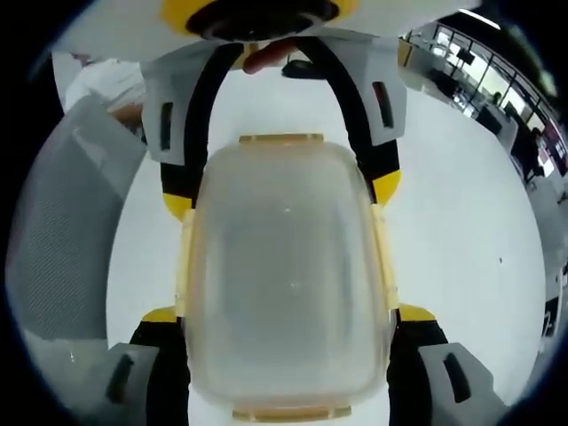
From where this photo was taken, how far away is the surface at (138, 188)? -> It's 19.9 centimetres away.
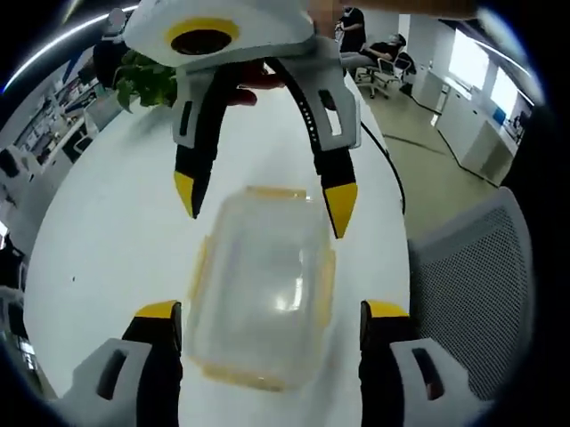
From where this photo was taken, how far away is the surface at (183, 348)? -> It's 16.5 centimetres away.
